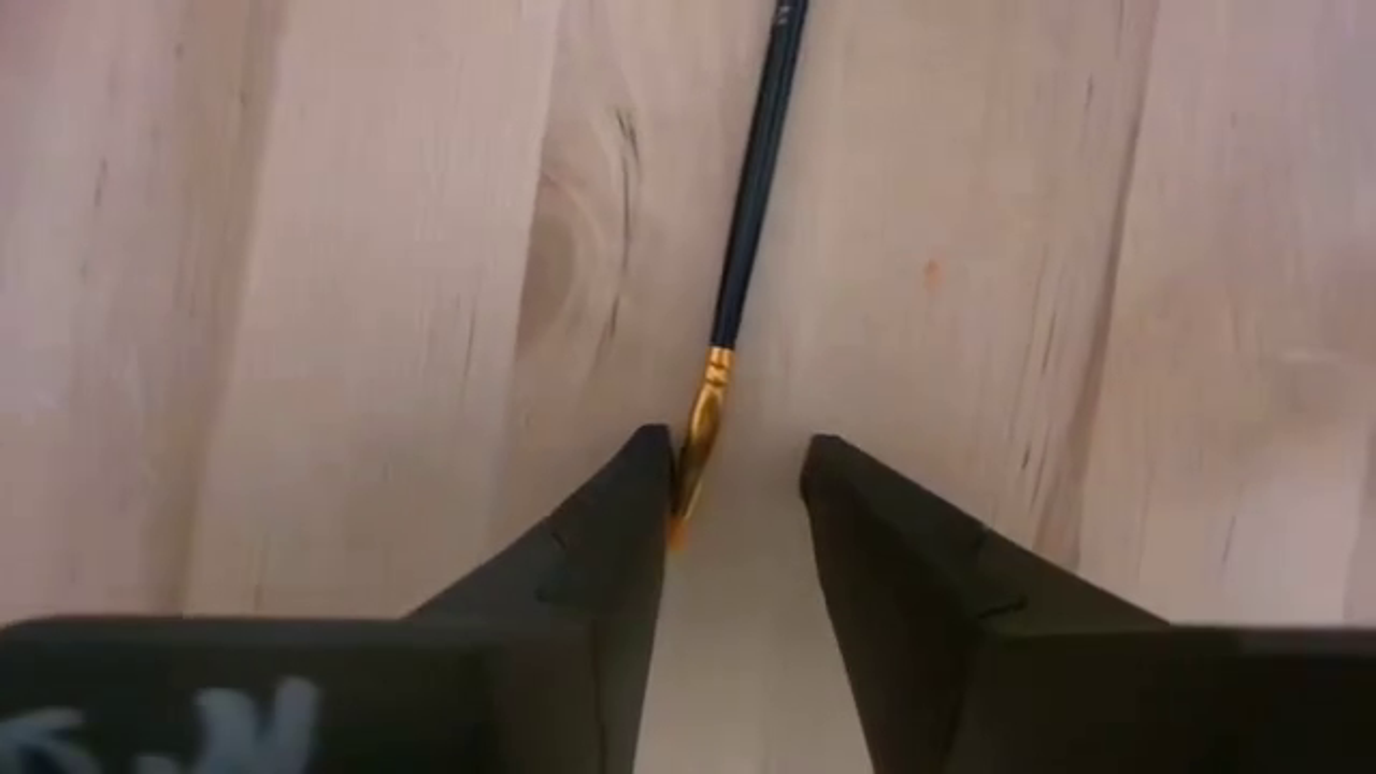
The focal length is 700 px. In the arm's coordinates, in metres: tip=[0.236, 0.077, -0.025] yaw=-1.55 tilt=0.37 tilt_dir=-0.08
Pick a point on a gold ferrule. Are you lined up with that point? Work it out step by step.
Gold ferrule: pixel (706, 407)
Spot straight below the gripper: (749, 508)
Offset right in the image ≈ -0.008 m
Offset up in the image ≈ 0.016 m
Image right, in the arm's axes = (cos(yaw), sin(yaw)) = (cos(-1.55), sin(-1.55)) = (0.021, -1.000)
Image up, in the arm's axes = (-sin(yaw), cos(yaw)) = (1.000, 0.021)
Move = offset right × image right + offset up × image up = -0.008 × (0.021, -1.000) + 0.016 × (1.000, 0.021) = (0.016, 0.008) m
New position = tip + move = (0.236, 0.077) + (0.016, 0.008) = (0.252, 0.085) m
Distance to move = √(0.016² + 0.008²) = 0.018 m
Lined up (within 0.02 m)? 0.018 < 0.02, so yes
